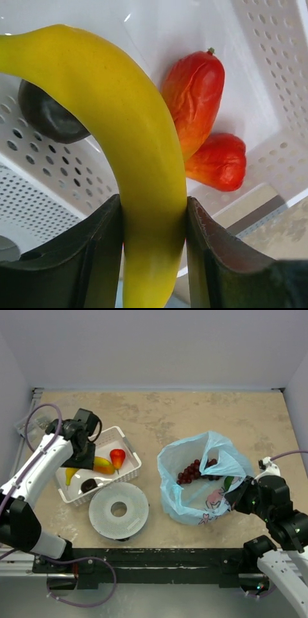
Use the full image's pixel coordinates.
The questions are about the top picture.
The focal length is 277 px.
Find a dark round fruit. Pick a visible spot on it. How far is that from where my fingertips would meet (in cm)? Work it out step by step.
Where the fingertips would meet: at (155, 201), depth ≈ 14.8 cm
Dark round fruit: at (47, 117), depth ≈ 18.5 cm
Forward = object depth - fingertip depth = 18.5 - 14.8 = 3.7 cm
Right of the fingertips ≈ -7.5 cm
Down from the fingertips ≈ -5.1 cm
Total distance = sqrt(forward^2 + right^2 + down^2) = sqrt(3.7^2 + (-7.5)^2 + (-5.1)^2) = 9.8 cm
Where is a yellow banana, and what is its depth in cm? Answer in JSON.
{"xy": [137, 148], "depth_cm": 10.6}
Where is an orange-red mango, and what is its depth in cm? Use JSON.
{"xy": [193, 96], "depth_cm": 21.4}
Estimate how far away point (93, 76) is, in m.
0.098
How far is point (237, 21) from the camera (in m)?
0.242
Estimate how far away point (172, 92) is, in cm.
22.2
